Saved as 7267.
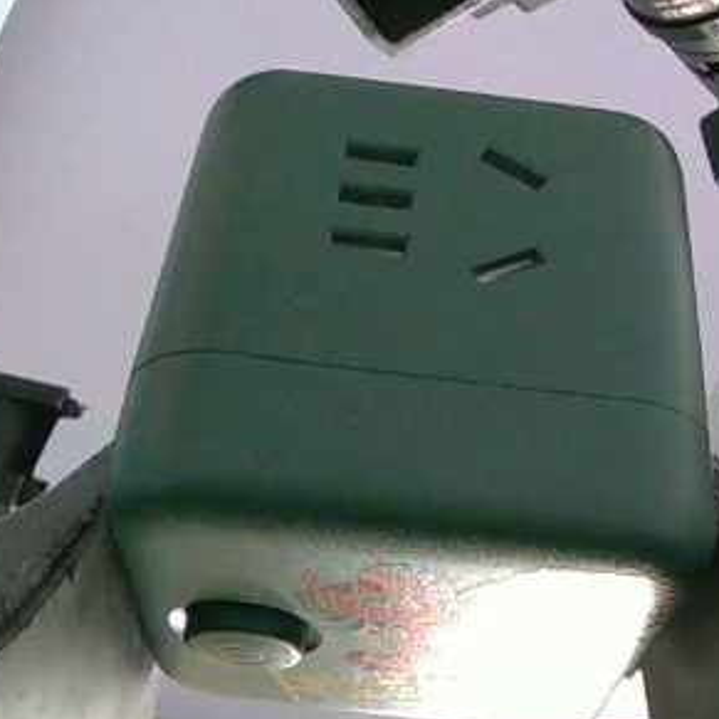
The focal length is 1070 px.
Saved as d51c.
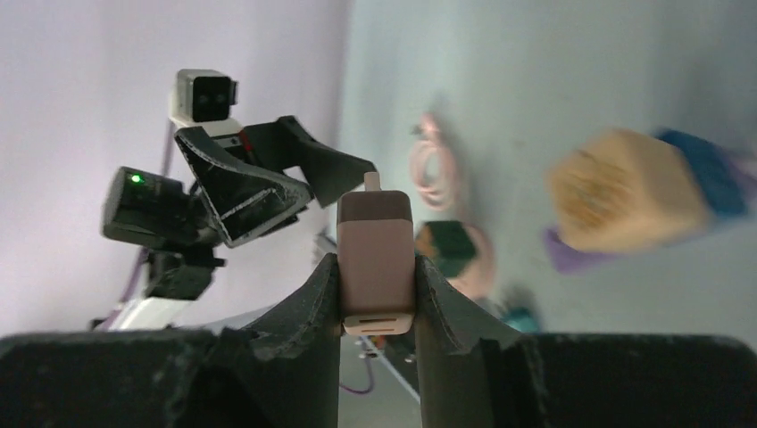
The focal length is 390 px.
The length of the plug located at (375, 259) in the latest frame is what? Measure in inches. 2.4
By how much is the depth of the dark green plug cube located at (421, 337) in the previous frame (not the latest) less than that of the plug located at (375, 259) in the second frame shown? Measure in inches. 0.9
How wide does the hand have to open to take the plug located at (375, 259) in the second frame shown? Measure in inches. 1.0
